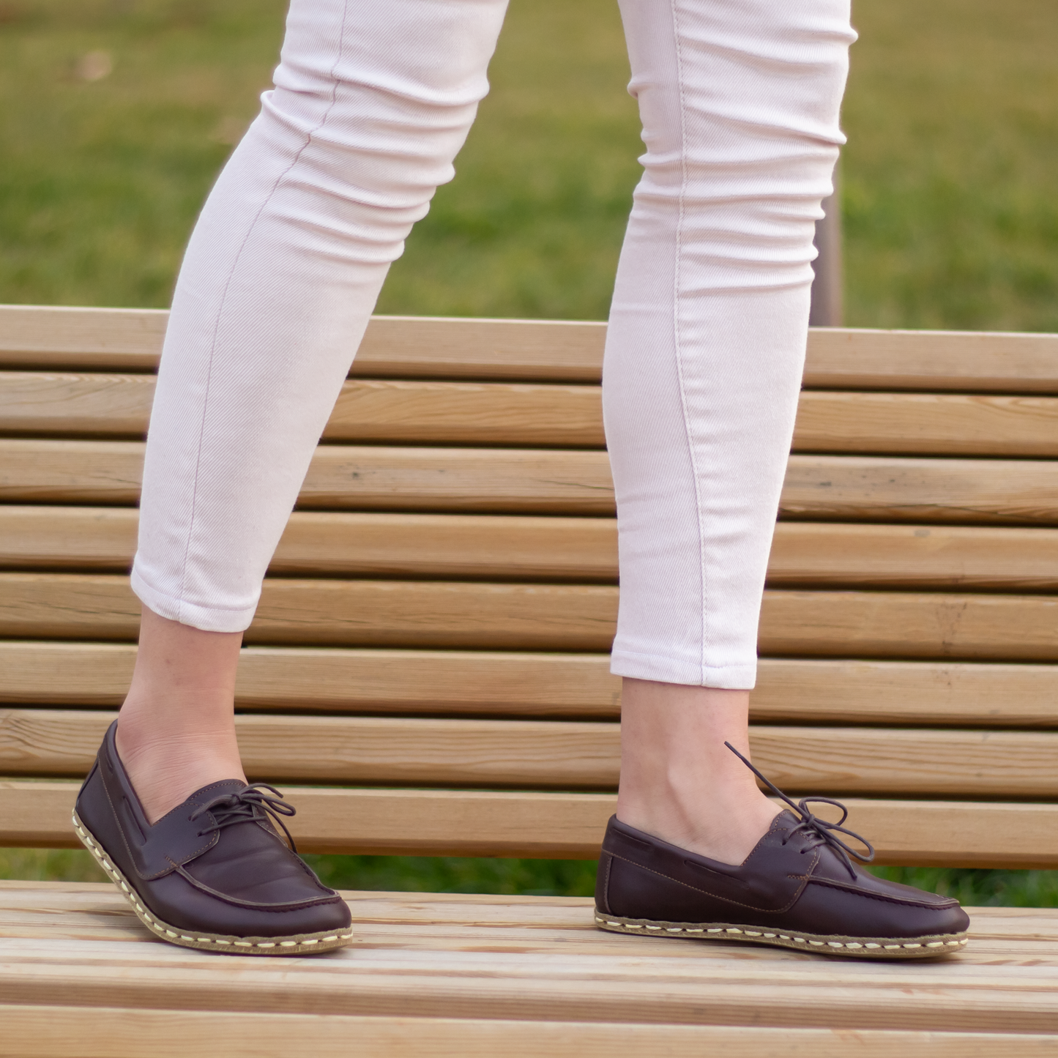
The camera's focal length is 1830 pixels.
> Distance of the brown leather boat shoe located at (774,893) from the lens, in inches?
48.1in.
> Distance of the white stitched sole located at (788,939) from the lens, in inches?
48.3in.
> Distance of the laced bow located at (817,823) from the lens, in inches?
49.7in.
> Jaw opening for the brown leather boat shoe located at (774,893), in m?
0.099m.
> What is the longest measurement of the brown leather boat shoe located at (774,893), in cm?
25.0cm.
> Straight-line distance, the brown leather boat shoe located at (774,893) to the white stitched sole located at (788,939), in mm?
34mm.
